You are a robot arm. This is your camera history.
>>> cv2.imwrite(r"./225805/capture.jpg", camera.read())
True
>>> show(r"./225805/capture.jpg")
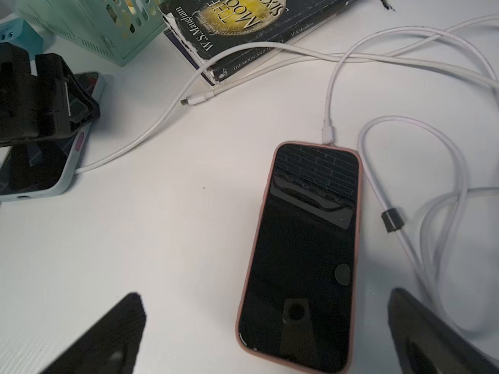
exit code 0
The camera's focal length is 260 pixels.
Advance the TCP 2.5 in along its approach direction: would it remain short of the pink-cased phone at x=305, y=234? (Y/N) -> Y
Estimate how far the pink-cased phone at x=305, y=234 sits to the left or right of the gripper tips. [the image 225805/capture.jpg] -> 1.3 in right
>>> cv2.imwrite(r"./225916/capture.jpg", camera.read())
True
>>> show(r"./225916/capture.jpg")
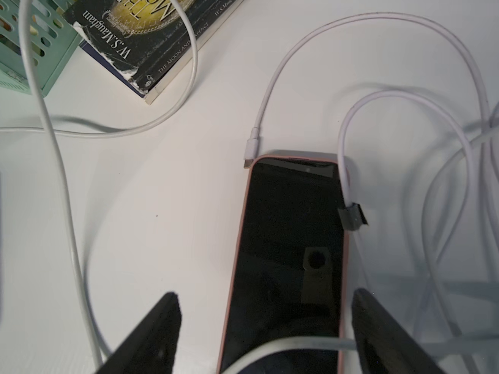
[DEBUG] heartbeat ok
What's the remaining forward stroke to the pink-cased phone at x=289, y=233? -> approximately 2.9 in
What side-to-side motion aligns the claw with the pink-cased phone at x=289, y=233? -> 0.8 in right
